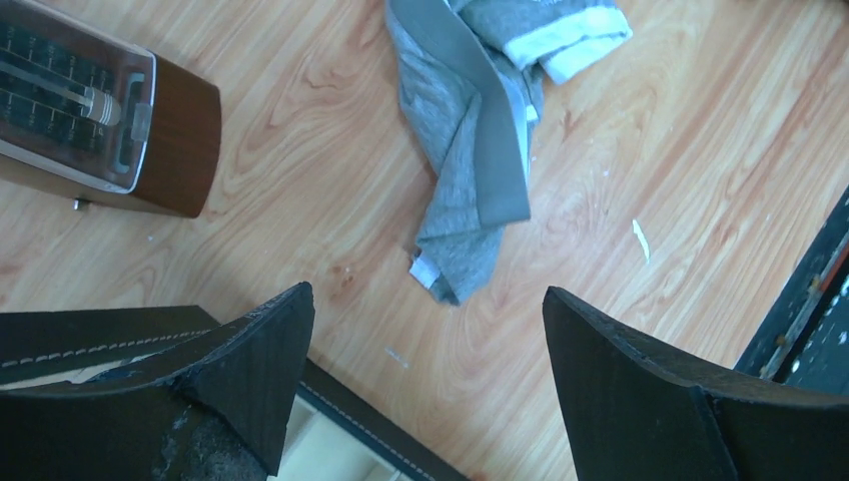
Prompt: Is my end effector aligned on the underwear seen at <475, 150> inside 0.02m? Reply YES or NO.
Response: NO

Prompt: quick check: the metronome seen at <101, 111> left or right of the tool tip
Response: left

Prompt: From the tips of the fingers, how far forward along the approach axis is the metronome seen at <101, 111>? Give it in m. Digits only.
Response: 0.100

